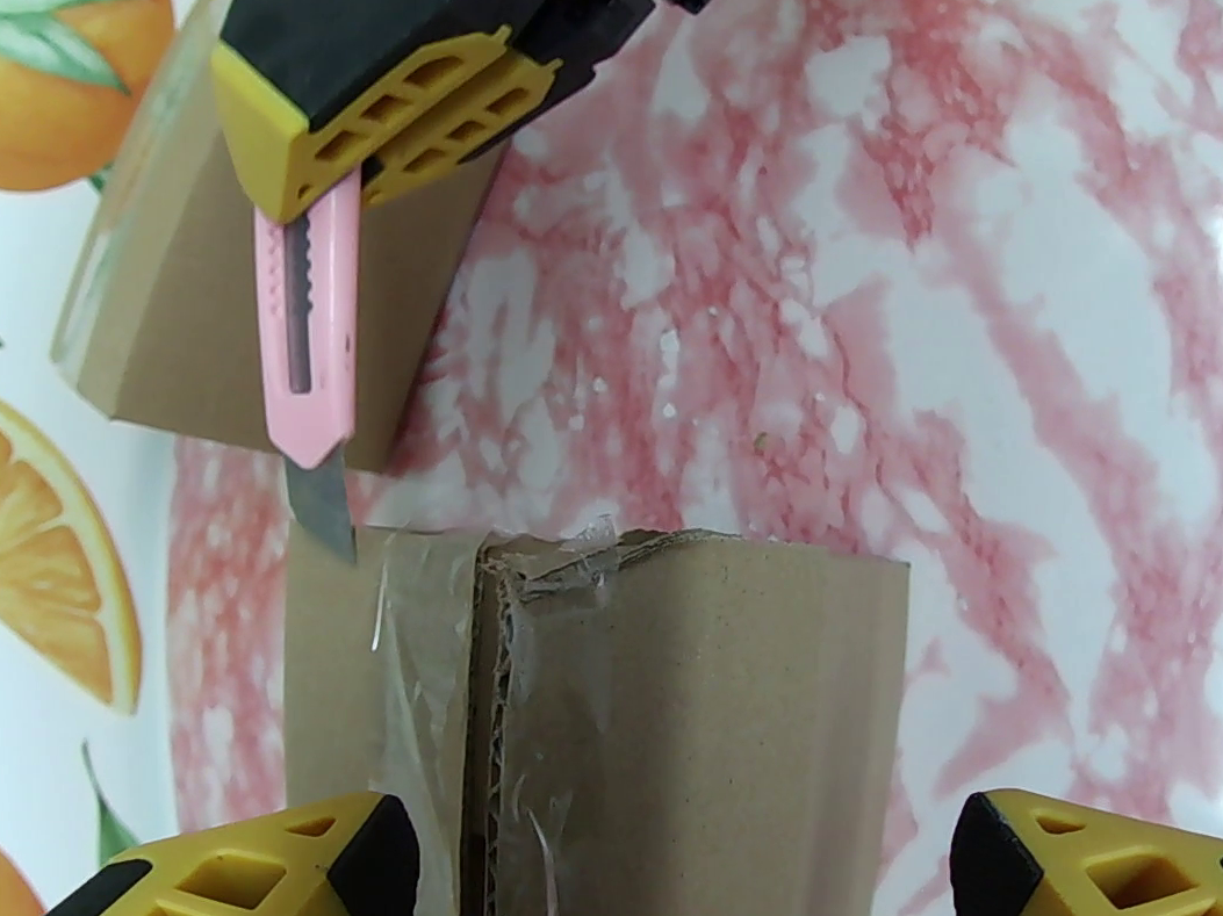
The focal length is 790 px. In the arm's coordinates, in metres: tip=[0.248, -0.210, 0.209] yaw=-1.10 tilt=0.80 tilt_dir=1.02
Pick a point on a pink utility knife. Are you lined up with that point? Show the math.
Pink utility knife: at (307, 319)
Spot straight below the gripper: (899, 670)
Gap right in the picture ≈ -0.086 m
Gap up in the picture ≈ 0.084 m
Picture right, in the arm's axes = (cos(yaw), sin(yaw)) = (cos(-1.10), sin(-1.10)) = (0.454, -0.891)
Picture up, in the arm's axes = (-sin(yaw), cos(yaw)) = (0.891, 0.454)
Move = gap right · picture right + gap up · picture up = -0.086 · (0.454, -0.891) + 0.084 · (0.891, 0.454) = (0.036, 0.115) m
Goal = tip + move = (0.248, -0.210) + (0.036, 0.115) = (0.284, -0.095) m
Distance to move = √(0.036² + 0.115²) = 0.121 m
Lined up (within 0.02 m)? 0.121 ≥ 0.02, so no
